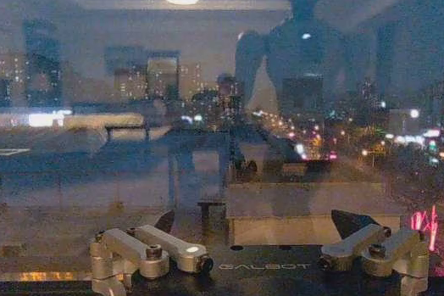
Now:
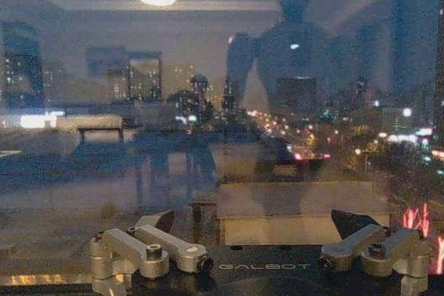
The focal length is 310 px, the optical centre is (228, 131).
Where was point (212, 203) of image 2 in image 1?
[220, 203]
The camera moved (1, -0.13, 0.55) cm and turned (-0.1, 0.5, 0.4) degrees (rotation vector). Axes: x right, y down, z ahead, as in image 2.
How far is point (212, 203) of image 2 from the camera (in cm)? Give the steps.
Match in image 1: (220, 203)
Lens distortion: small
With the camera's turn undone = (220, 203) rotated by (0.1, -0.5, -0.4) degrees = (218, 203)
Disparity in x = 218 − 212 = 6 px, too small to triangulate
Depth by eye ≈ 65.4 cm
